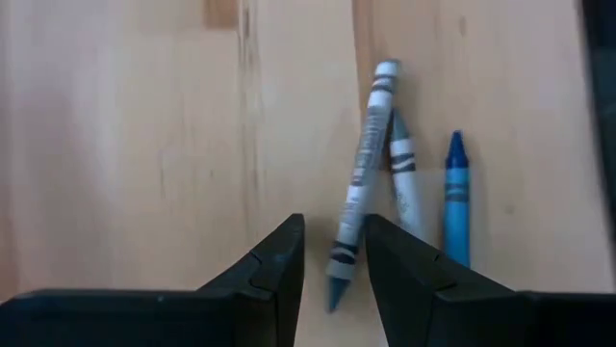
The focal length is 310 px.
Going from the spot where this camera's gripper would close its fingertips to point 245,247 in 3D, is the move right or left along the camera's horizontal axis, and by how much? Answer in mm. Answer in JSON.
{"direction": "left", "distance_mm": 33}

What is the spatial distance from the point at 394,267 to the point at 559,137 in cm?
9.8

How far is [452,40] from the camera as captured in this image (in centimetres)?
12.3

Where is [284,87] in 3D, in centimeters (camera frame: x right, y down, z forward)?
(-1.0, -3.3, 11.6)

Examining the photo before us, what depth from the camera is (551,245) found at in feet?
0.390

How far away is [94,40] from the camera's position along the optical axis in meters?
0.113

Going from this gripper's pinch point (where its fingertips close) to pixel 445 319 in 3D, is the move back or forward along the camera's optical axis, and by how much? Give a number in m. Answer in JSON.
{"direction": "back", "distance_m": 0.053}

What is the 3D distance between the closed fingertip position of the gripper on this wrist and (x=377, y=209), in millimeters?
17

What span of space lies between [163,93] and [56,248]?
65mm

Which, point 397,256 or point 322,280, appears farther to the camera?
point 322,280

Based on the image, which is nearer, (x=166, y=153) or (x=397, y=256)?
(x=397, y=256)

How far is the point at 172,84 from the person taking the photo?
4.47 inches

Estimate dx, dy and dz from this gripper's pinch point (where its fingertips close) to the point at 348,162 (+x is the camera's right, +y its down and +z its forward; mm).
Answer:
(4, -24, 6)

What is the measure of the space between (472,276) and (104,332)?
2.51 inches

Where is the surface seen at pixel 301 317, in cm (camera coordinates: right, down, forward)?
(-0.3, 5.0, 11.0)

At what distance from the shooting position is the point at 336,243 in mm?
109

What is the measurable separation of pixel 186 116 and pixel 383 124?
7.2 cm

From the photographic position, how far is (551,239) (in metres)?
0.119

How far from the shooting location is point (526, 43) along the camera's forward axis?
12.5 centimetres

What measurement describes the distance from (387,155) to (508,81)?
59 millimetres

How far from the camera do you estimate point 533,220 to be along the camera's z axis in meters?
0.119

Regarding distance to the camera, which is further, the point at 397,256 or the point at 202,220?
the point at 202,220

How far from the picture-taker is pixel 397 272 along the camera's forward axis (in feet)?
0.250

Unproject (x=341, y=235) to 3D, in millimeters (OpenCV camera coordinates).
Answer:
(11, 21, 108)

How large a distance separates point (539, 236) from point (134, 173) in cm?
15.3
